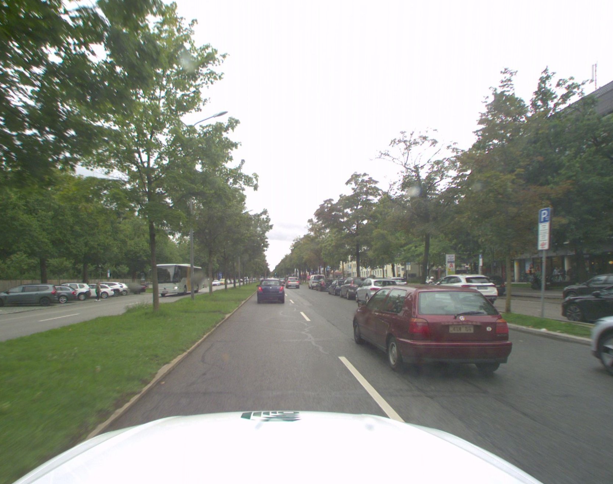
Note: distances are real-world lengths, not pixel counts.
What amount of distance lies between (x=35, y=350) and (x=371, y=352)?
6.82m

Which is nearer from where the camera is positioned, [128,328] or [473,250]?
[128,328]

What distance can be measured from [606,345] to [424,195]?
14793 mm

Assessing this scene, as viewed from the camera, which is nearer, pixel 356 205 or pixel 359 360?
pixel 359 360

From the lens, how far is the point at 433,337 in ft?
14.9

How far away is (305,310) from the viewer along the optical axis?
53.4ft

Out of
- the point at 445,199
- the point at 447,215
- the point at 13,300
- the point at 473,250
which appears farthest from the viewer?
the point at 473,250

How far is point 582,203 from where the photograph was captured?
26.7m

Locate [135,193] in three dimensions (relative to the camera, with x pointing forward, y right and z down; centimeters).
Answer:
(1109, -557, -155)

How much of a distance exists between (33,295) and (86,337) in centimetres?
2117

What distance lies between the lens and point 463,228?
59.2ft

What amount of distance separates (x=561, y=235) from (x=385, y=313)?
29.2 meters

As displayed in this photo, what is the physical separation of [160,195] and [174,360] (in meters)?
9.28

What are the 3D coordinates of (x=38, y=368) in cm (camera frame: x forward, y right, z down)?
(467, -396, 183)

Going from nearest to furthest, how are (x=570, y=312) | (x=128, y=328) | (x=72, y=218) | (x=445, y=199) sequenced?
(x=128, y=328), (x=570, y=312), (x=445, y=199), (x=72, y=218)

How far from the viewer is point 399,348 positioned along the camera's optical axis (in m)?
5.67

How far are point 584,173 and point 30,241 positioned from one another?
132ft

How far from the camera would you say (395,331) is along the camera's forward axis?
5.65 metres

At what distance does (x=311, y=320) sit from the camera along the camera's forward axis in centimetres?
1271

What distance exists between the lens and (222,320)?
12.0 meters

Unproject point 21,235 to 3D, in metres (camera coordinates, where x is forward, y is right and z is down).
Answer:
(24.83, -21.76, -0.54)

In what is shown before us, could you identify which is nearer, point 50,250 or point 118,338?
point 118,338

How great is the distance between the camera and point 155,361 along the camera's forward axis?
225 inches
